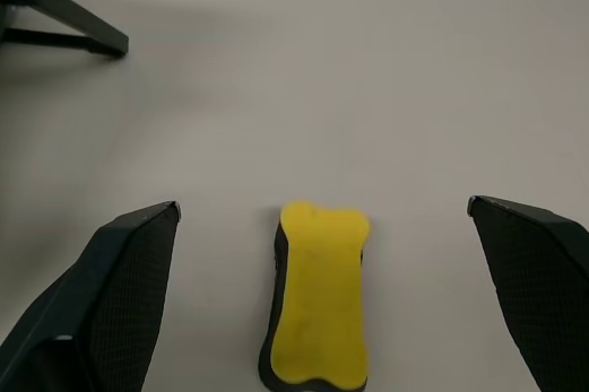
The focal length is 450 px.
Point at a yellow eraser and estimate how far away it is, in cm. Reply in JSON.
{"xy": [313, 347], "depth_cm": 15.1}
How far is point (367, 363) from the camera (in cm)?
15.0
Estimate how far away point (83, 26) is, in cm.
18.2
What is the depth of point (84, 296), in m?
0.063
